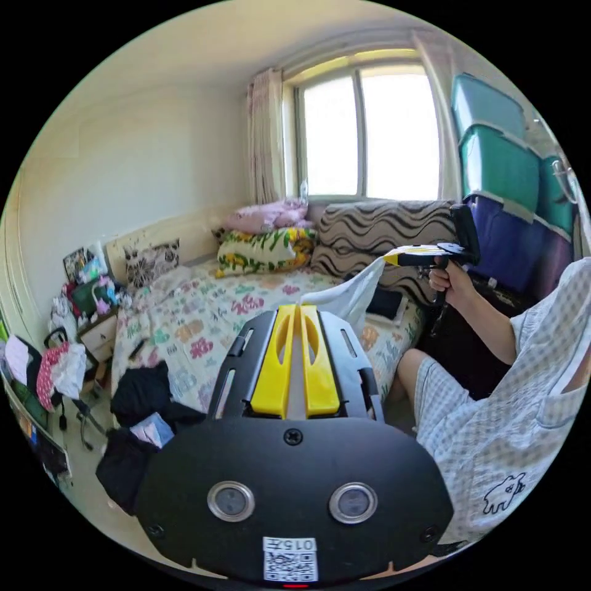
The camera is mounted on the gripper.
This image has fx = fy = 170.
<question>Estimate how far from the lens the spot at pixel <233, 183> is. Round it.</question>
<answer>2.12 m</answer>
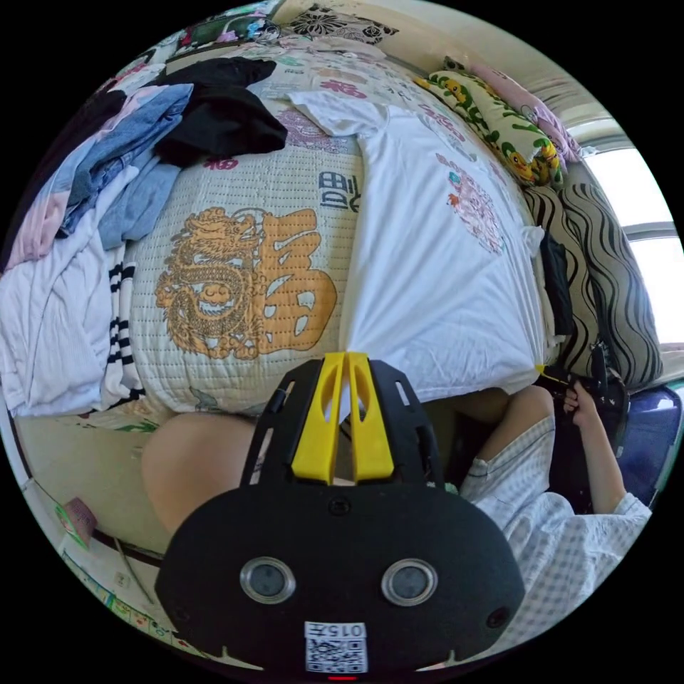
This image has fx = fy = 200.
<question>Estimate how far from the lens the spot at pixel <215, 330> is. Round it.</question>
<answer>0.18 m</answer>
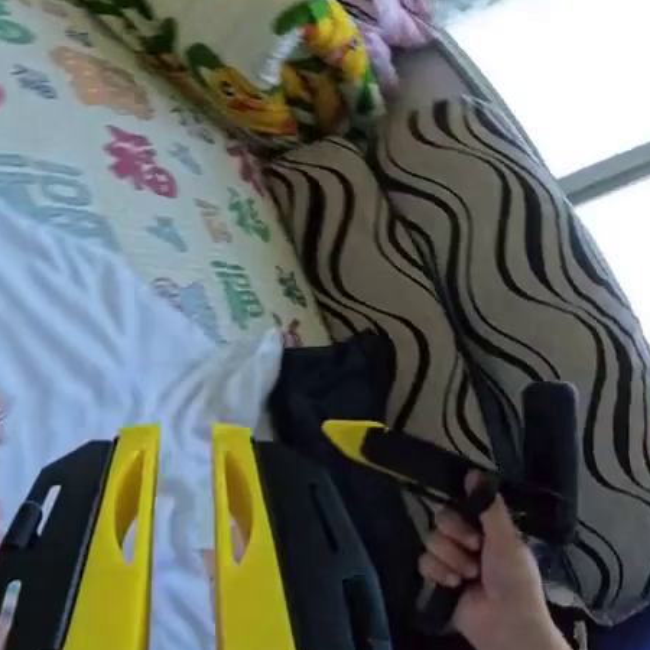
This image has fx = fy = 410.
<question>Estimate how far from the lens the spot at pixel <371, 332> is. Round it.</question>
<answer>0.65 m</answer>
